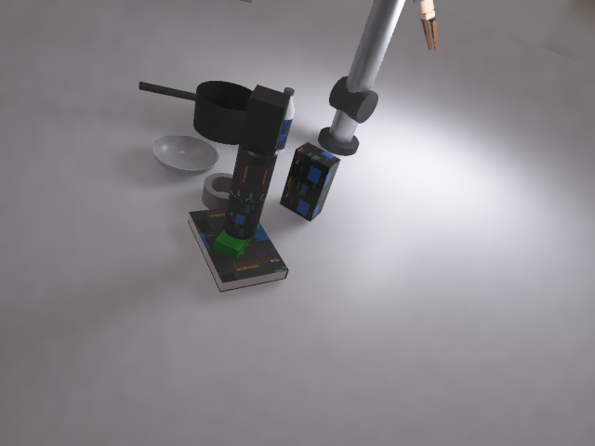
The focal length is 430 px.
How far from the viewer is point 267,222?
1.073m

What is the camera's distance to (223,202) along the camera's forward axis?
1.028 m

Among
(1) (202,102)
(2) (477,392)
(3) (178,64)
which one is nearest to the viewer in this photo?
(2) (477,392)

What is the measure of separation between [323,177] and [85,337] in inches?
23.91

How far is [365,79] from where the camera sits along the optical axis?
1313mm

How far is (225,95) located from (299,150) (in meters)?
0.500

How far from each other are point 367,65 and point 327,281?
696 millimetres

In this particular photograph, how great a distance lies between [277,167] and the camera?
4.213 ft

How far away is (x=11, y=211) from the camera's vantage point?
34.76 inches

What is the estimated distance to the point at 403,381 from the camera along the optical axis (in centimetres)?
81.4

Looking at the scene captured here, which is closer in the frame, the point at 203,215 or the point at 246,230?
the point at 246,230

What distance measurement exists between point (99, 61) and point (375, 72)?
962 millimetres

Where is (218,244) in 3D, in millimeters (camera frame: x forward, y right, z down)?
(900, -166, 46)

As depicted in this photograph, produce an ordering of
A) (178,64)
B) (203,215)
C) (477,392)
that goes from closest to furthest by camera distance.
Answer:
(477,392), (203,215), (178,64)

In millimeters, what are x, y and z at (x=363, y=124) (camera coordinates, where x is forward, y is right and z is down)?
(1699, 263, -388)

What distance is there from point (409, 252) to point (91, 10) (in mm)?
1731

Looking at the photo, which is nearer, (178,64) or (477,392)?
(477,392)

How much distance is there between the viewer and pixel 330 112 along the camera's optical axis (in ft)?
5.591

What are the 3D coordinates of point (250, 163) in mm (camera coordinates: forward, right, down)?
(781, -85, -107)

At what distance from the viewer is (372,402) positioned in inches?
29.99

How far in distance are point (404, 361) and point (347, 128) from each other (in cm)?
81.6

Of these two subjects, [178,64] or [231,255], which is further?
[178,64]

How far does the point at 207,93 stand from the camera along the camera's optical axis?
137.3 cm
